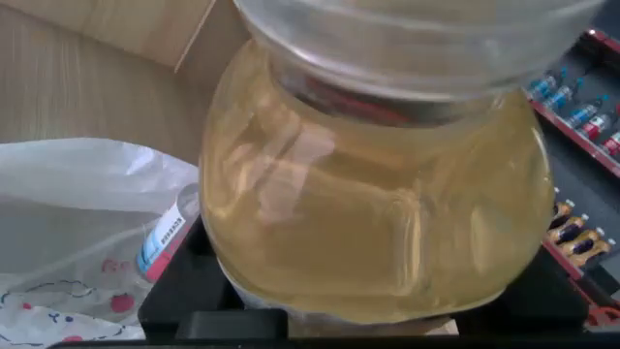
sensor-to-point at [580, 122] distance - 176.0 cm.
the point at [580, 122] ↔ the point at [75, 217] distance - 230.6 cm.
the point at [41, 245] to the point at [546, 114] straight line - 230.2 cm.
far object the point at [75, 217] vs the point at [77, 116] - The point at [77, 116].
